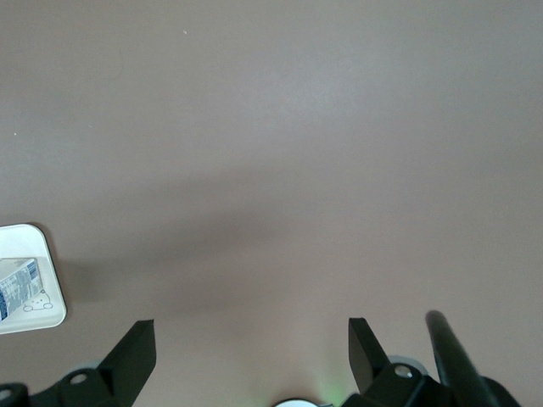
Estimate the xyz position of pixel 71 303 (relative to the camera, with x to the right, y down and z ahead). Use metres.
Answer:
(-0.417, 0.204, 0.673)

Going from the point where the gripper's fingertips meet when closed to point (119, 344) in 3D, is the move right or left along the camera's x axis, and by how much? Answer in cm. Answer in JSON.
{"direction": "left", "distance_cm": 4.8}

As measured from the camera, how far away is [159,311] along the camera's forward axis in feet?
2.234

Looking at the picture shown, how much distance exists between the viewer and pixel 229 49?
1.879 feet

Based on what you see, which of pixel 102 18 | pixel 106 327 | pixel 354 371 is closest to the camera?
pixel 354 371

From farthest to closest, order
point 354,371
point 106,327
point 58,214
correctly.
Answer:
1. point 106,327
2. point 58,214
3. point 354,371

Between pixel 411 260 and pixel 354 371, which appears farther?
pixel 411 260

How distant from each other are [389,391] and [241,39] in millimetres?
593

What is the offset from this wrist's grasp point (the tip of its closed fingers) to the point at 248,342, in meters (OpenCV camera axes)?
(-0.043, 0.235, 0.537)

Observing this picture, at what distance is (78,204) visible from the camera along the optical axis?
2.061 ft

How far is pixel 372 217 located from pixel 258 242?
23.1cm

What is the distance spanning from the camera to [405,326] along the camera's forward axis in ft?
2.299

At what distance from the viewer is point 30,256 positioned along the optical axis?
643 millimetres

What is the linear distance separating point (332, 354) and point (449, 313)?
26.6 cm

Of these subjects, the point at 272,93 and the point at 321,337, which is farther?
the point at 321,337

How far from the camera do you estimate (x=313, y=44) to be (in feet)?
1.882

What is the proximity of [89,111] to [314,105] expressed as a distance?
408 mm

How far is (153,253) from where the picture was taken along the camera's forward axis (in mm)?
653

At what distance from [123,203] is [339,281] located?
456 mm

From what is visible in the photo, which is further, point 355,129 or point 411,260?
point 411,260

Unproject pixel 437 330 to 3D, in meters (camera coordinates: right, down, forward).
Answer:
(0.067, 0.051, 0.133)

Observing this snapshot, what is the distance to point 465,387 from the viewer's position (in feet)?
0.311

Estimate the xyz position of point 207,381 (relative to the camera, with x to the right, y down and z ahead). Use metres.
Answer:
(-0.146, 0.390, 0.721)

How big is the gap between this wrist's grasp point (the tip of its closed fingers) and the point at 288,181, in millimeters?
476

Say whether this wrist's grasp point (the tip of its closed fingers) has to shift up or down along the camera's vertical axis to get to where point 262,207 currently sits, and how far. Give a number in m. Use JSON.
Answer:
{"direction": "up", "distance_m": 0.055}

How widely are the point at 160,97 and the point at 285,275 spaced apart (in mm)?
414

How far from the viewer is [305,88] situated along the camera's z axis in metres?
0.590
